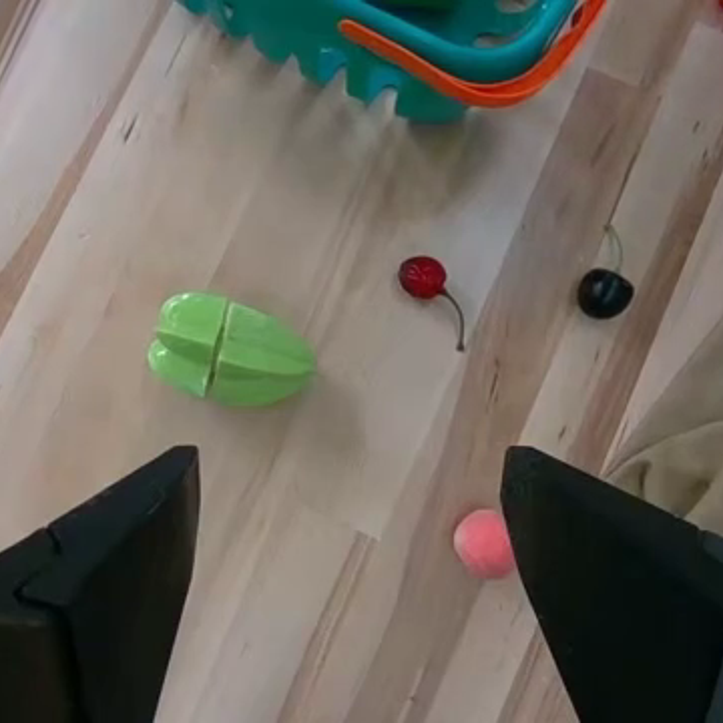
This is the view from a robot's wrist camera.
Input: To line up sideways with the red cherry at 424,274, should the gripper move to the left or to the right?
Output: Right
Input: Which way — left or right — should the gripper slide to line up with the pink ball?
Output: Right
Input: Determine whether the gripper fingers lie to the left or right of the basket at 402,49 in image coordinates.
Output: Left
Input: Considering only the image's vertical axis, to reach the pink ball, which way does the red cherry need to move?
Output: Down
